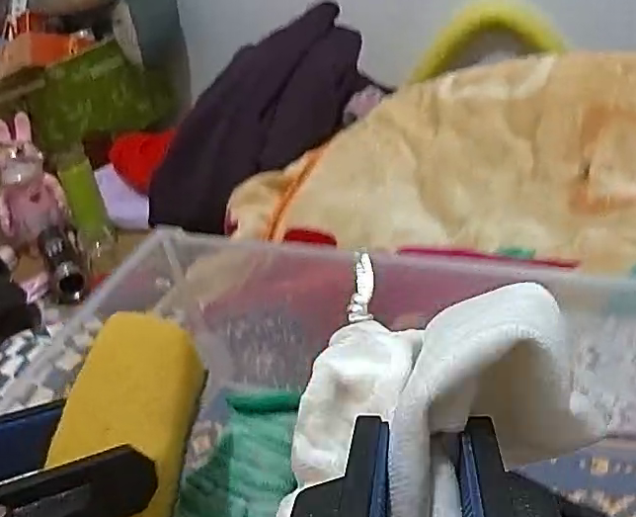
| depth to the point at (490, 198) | 63.1 cm |
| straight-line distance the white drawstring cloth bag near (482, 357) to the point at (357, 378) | 3.3 cm |
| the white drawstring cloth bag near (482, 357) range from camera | 10.8 cm |
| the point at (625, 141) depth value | 59.6 cm |
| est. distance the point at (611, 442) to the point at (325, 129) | 68.6 cm |
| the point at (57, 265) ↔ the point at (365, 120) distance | 54.5 cm |
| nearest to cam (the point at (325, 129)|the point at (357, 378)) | the point at (357, 378) |
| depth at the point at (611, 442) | 20.7 cm |
